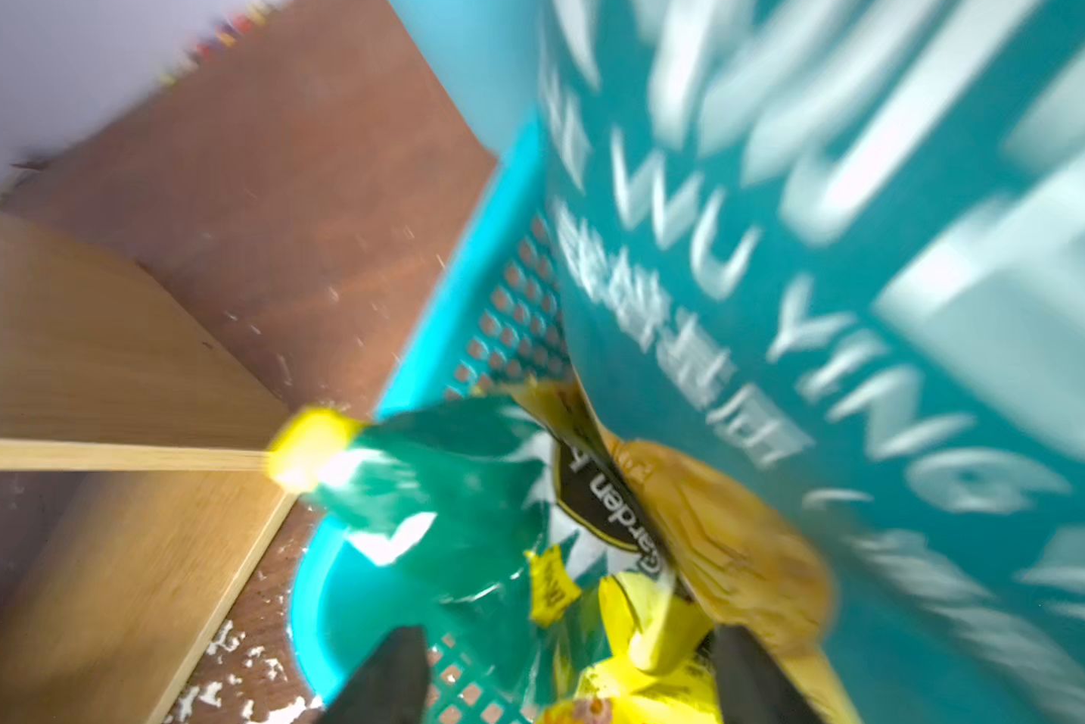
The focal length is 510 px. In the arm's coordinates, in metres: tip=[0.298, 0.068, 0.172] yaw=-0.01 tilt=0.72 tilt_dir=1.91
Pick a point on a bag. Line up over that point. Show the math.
Bag: pixel (933, 244)
Where the gripper would land: (627, 614)
Gap right in the image ≈ 0.043 m
Gap up in the image ≈ 0.050 m
Image right, in the arm's axes = (cos(yaw), sin(yaw)) = (cos(-0.01), sin(-0.01)) = (1.000, -0.010)
Image up, in the arm's axes = (-sin(yaw), cos(yaw)) = (0.010, 1.000)
Move = gap right · image right + gap up · image up = 0.043 · (1.000, -0.010) + 0.050 · (0.010, 1.000) = (0.043, 0.050) m
Target = tip + move = (0.298, 0.068) + (0.043, 0.050) = (0.341, 0.118) m
Length of the move = √(0.043² + 0.050²) = 0.066 m
Lined up before moving (within 0.02 m)? 0.066 ≥ 0.02, so no
